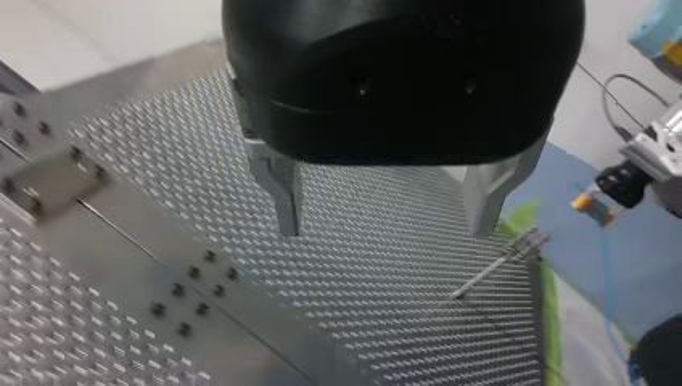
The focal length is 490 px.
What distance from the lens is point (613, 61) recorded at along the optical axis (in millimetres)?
1286

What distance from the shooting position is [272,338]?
19.67 inches

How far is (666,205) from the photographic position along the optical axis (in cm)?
154.2

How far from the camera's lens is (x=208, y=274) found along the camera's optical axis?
19.78 inches

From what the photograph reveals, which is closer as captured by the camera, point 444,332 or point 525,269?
point 444,332

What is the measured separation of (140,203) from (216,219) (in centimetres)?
8.5

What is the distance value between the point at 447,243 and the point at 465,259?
4.3 cm

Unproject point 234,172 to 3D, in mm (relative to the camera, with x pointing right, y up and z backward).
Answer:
(-147, 46, -638)

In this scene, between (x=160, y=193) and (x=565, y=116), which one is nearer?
(x=160, y=193)

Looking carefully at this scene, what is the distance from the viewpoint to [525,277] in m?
1.004

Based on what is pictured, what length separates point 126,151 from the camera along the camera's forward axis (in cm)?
54.5

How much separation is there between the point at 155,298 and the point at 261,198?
221mm

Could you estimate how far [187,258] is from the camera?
500 mm

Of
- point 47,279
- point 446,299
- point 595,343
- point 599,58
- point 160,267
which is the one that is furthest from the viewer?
point 599,58

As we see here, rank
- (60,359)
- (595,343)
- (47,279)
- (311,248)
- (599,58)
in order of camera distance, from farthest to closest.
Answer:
1. (599,58)
2. (595,343)
3. (311,248)
4. (47,279)
5. (60,359)

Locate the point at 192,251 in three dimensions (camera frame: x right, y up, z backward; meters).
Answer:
(-0.160, -0.045, -0.509)

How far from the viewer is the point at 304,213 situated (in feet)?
2.219

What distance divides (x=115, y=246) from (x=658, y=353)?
43.80 inches

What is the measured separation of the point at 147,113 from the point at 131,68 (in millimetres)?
87

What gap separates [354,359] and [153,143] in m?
0.344

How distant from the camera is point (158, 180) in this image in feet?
1.791

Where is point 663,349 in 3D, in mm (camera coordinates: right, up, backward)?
(684, -306, -1055)

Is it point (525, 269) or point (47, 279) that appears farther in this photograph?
point (525, 269)
